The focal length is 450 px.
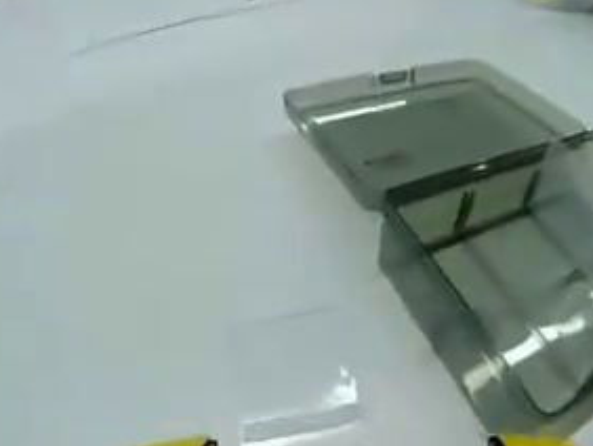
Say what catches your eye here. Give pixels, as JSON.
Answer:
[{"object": "open clear smoky plastic box", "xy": [518, 217]}]

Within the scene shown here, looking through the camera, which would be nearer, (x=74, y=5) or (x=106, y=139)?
(x=106, y=139)

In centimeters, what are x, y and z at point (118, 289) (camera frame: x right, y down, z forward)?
(-9.2, 3.3, 21.4)

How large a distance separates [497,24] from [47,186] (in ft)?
1.613

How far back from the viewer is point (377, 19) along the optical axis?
1.443 ft

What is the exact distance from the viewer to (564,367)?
0.171m

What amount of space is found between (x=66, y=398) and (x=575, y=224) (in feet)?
0.965

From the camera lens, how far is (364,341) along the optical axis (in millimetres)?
190

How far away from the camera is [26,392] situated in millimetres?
174

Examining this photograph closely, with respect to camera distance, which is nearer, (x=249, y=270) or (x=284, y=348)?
(x=284, y=348)

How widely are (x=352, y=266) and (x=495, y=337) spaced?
0.257 ft

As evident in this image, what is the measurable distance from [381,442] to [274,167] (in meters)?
0.173

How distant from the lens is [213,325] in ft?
0.652

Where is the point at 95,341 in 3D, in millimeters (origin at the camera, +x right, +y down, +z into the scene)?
(-98, 55, 193)

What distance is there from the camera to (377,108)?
10.64 inches

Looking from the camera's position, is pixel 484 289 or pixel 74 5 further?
pixel 74 5

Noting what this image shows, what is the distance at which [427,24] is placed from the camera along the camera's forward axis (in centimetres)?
43.5

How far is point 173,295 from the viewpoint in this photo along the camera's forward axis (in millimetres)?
211
